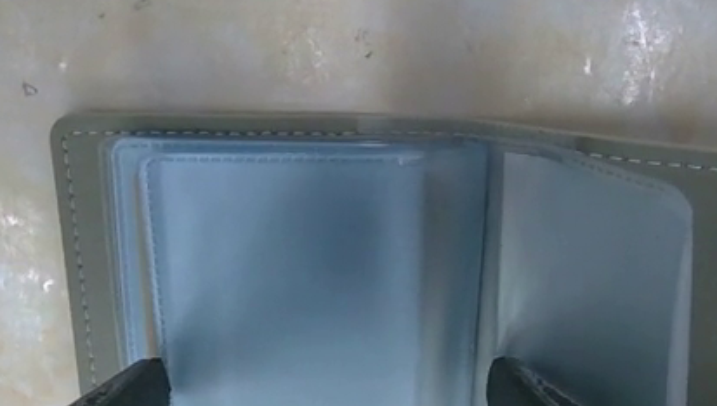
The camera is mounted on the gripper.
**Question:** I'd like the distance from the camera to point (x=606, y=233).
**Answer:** 114 mm or so.

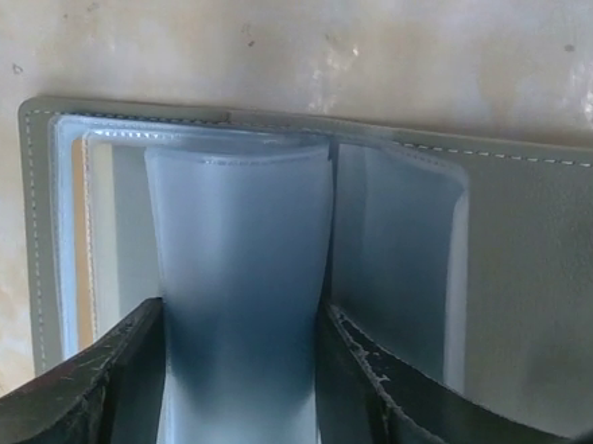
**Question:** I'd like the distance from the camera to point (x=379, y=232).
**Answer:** 139 mm or so.

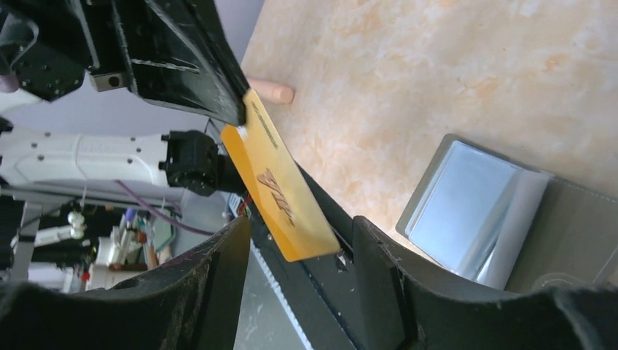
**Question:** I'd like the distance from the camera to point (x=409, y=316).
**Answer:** 70 mm or so.

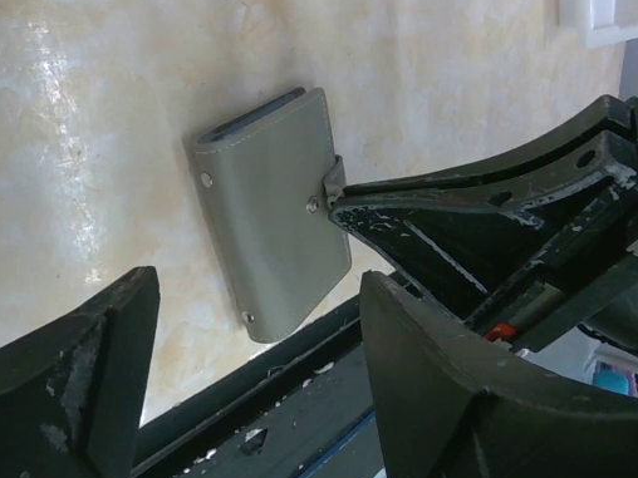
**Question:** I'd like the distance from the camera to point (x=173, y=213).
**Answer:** 224 mm or so.

